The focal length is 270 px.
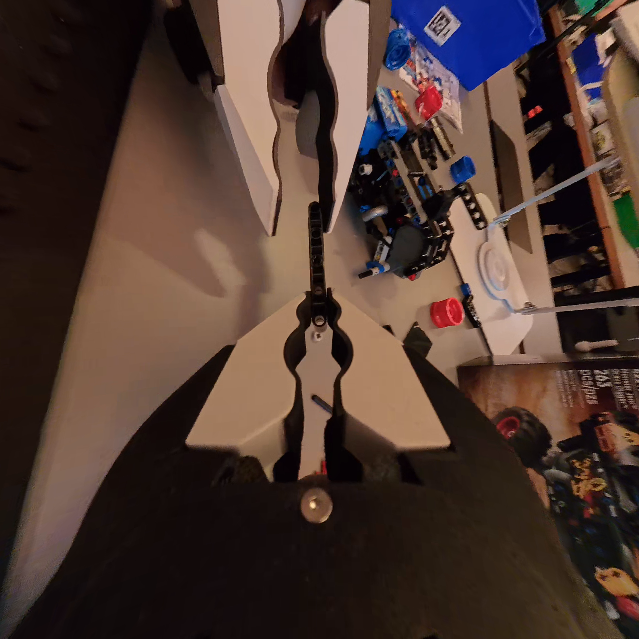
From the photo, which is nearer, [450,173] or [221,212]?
[221,212]

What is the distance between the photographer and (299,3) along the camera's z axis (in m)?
0.125

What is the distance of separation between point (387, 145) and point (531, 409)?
0.261 meters

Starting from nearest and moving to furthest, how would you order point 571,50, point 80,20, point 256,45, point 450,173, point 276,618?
point 276,618, point 256,45, point 80,20, point 450,173, point 571,50

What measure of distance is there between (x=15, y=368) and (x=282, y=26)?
0.179m

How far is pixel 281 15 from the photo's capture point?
0.364 ft

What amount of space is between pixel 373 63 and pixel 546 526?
18.8 centimetres

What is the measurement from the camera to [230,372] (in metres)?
0.083

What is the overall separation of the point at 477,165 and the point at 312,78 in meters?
0.412

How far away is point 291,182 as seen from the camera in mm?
223

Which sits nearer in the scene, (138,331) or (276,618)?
(276,618)

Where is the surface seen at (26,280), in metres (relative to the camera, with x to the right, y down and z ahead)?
(-0.124, -0.017, 0.113)

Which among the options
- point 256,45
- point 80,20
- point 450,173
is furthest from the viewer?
point 450,173

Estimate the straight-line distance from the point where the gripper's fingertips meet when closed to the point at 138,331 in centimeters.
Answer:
10.2

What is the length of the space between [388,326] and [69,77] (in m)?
0.252

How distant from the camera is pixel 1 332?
0.348 feet

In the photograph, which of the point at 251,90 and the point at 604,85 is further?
the point at 604,85

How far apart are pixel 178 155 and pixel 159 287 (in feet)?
0.299

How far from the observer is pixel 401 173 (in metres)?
0.206

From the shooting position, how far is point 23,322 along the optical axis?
0.365 ft

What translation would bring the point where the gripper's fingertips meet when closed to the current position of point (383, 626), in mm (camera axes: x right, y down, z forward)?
(8, 57, -115)

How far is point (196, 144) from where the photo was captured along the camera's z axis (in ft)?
0.602

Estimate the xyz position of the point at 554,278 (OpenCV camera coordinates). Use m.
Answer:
(1.460, -0.253, 1.667)

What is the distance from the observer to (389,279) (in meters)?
0.269

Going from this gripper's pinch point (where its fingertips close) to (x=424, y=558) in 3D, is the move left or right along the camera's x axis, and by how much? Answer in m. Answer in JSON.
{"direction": "right", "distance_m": 0.016}

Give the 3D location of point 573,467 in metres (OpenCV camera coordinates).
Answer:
(0.207, 0.121, 0.218)

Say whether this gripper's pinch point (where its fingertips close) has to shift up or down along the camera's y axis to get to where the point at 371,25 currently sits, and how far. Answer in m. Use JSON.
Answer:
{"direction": "up", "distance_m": 0.125}
